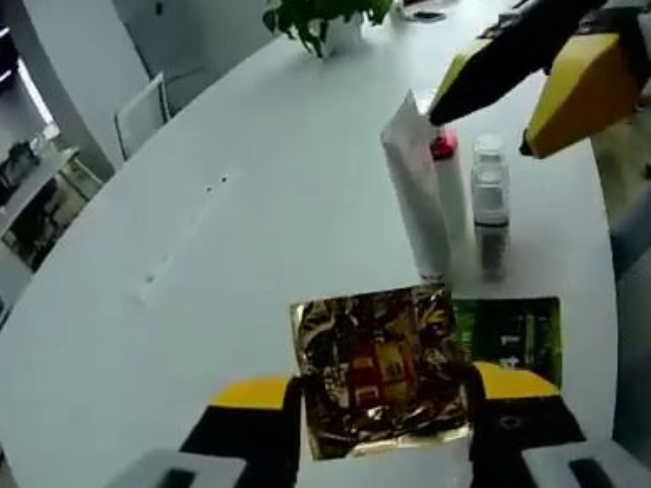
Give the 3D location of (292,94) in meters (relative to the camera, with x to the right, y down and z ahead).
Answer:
(-0.088, -0.366, 0.822)

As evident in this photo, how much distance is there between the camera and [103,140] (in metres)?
2.270

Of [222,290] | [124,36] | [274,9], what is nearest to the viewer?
[222,290]

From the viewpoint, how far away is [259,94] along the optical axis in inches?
36.49

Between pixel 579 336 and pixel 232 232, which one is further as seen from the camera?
pixel 232 232

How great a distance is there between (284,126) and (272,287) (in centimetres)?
41.2

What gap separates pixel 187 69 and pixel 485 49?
11.808 feet

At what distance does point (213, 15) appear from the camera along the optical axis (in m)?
2.474

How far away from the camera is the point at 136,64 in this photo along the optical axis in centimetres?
240.0

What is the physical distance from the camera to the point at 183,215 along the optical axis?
0.606 m

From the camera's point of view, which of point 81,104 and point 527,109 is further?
point 81,104

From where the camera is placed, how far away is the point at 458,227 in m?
0.324

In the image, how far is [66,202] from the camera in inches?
107.31

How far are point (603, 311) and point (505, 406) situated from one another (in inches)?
10.10

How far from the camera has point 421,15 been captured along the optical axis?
3.233ft

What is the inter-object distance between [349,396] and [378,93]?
2.164ft

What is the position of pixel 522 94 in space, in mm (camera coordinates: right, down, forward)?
(327, -248, 488)

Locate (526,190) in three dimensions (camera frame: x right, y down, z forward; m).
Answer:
(0.231, -0.059, 0.360)

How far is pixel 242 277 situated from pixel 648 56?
1.453 feet

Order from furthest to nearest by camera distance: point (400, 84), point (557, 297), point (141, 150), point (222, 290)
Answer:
point (141, 150), point (400, 84), point (222, 290), point (557, 297)

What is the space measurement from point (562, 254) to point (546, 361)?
11.6 centimetres

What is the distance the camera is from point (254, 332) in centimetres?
37.7

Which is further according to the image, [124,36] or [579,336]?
[124,36]
